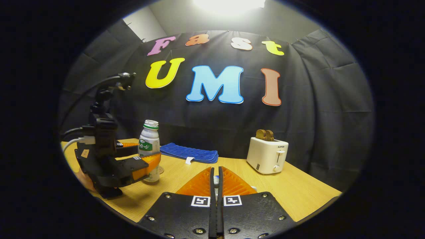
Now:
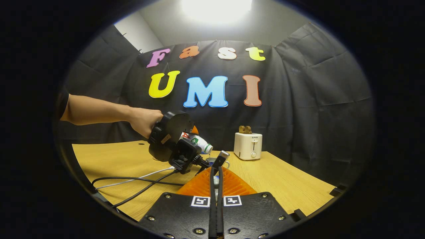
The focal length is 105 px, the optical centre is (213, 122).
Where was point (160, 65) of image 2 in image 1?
[162, 52]
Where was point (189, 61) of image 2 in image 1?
[196, 49]
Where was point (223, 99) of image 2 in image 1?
[237, 93]
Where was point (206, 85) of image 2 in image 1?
[216, 76]
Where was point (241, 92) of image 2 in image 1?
[259, 87]
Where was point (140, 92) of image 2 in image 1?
[136, 82]
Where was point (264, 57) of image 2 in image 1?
[283, 52]
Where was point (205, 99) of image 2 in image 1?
[214, 92]
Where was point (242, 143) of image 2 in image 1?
[263, 153]
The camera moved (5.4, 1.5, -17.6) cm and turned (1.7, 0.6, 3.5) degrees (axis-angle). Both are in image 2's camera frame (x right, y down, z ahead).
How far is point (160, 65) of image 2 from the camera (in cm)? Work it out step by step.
In image 1: (162, 52)
Lens distortion: too large to triangulate
Estimated depth ≈ 88.9 cm
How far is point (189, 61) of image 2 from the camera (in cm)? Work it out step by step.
In image 1: (196, 49)
Lens distortion: too large to triangulate
Estimated depth ≈ 88.8 cm
